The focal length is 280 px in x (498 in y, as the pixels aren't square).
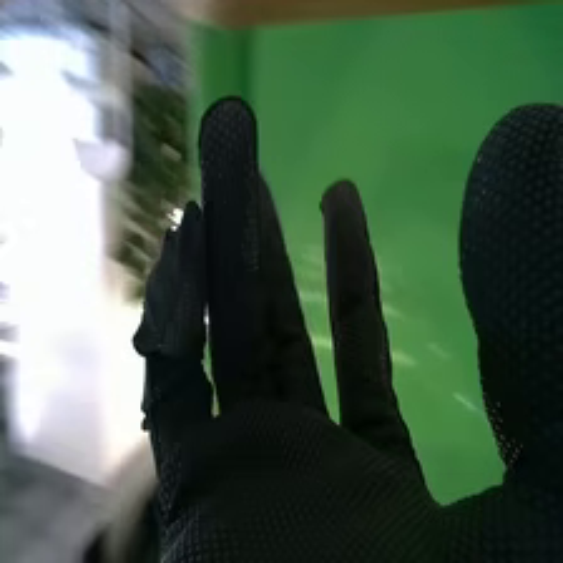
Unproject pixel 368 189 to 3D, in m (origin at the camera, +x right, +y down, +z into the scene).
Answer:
(0.307, -0.184, 1.036)

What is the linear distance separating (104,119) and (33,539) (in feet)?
7.265

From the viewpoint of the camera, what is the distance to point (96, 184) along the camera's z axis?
250.4cm

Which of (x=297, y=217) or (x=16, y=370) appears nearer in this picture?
(x=297, y=217)

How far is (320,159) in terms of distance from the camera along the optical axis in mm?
1064

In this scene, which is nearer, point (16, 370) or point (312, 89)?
point (312, 89)

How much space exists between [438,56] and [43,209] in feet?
10.479

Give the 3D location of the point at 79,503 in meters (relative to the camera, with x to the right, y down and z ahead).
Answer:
(-2.046, 1.261, 2.807)

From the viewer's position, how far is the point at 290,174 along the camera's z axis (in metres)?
1.092

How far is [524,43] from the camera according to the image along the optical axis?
0.902 metres

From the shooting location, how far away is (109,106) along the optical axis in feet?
7.909

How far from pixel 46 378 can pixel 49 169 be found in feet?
3.744

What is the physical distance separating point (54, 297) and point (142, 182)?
101.8 cm

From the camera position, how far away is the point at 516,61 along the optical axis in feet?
2.978

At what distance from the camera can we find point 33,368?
2.771m

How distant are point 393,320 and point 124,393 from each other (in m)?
2.812

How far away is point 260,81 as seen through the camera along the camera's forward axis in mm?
1092

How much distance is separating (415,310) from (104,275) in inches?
104.83

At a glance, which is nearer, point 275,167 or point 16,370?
point 275,167

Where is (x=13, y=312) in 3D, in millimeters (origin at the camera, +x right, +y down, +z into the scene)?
(-2641, 184, 2751)

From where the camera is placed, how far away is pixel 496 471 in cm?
102.6
